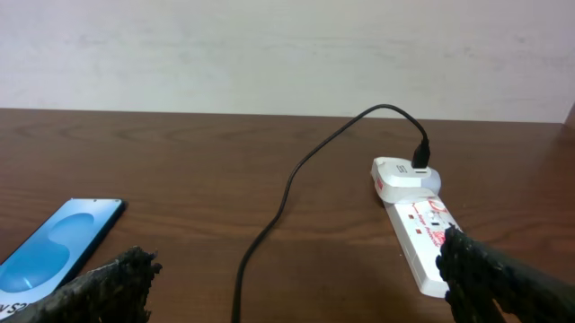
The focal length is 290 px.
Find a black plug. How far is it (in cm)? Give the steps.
Pixel: (422, 152)
Endpoints: (418, 168), (426, 139)
Span in pixels = sqrt((426 - 418)**2 + (168 - 139)**2) = 30 px
True span ~ 3.5 cm
Depth = focal length * true span / span in pixels = 290 * 3.5 / 30 = 33.8 cm
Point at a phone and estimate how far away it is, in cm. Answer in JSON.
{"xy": [47, 261], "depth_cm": 28.0}
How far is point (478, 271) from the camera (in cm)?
7.5
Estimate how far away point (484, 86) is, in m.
0.56
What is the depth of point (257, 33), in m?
0.53
